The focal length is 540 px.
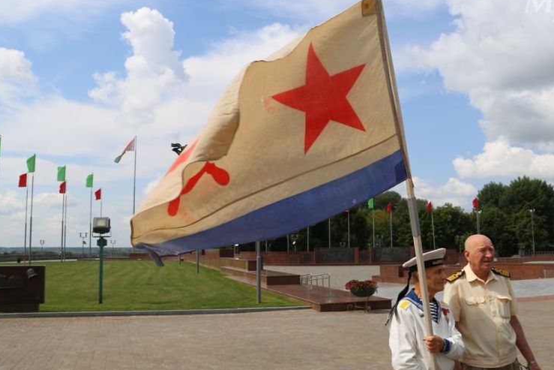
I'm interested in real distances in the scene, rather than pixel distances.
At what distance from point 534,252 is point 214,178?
82.6m

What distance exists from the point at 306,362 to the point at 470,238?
5494 mm

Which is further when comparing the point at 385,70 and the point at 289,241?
the point at 289,241

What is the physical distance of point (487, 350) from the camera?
358 centimetres

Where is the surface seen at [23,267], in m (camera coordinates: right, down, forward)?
(-6.85, 2.24, 14.98)

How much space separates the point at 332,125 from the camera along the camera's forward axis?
401cm

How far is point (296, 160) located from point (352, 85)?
697 mm

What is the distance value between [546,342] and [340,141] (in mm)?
8190

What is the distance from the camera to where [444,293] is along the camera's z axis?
3.84 metres

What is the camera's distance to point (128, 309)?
15.5 metres

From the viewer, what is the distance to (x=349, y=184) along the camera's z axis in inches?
166

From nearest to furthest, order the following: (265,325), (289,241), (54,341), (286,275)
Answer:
(54,341)
(265,325)
(286,275)
(289,241)

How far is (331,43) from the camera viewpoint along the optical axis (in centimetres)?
401

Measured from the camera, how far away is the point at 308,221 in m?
4.26

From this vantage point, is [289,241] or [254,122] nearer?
[254,122]

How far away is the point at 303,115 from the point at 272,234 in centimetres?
97

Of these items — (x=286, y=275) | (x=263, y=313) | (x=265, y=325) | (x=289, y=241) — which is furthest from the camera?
(x=289, y=241)

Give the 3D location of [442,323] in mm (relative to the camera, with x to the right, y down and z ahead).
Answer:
(1039, 864, 3328)

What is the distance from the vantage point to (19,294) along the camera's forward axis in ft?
49.0

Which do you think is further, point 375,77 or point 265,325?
point 265,325

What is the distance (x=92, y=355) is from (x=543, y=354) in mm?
7627

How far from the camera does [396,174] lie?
13.7ft

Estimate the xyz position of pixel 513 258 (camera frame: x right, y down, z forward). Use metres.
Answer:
(23.14, 7.15, 51.71)
